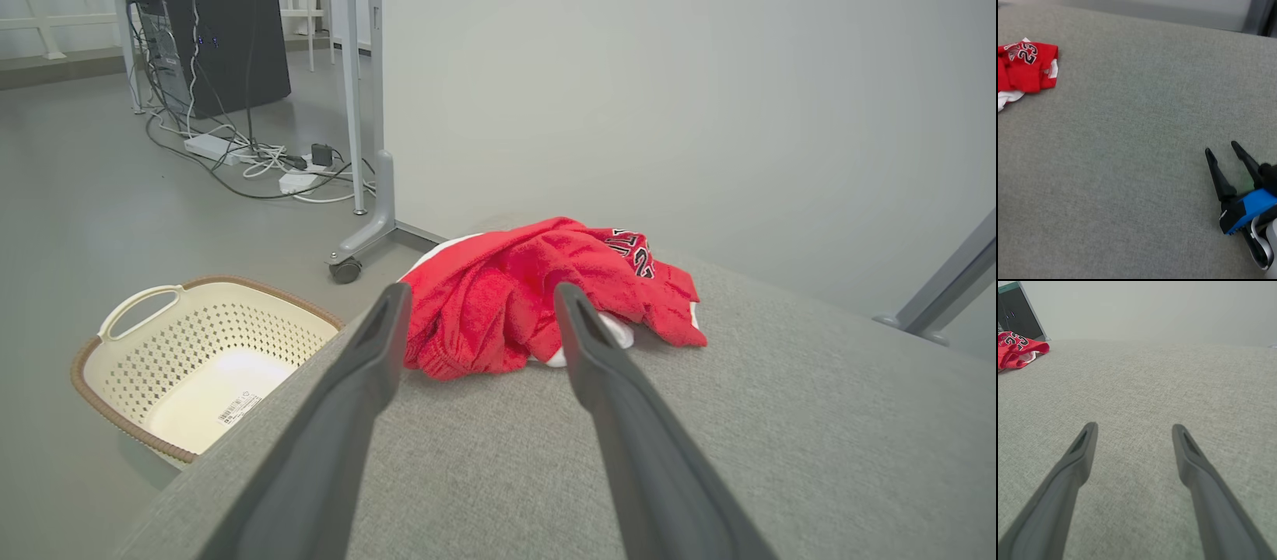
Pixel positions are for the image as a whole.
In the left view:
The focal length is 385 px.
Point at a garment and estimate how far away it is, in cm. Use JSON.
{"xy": [498, 308], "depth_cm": 21.9}
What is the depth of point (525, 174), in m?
0.754
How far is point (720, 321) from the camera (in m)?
0.313
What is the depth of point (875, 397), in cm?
26.2
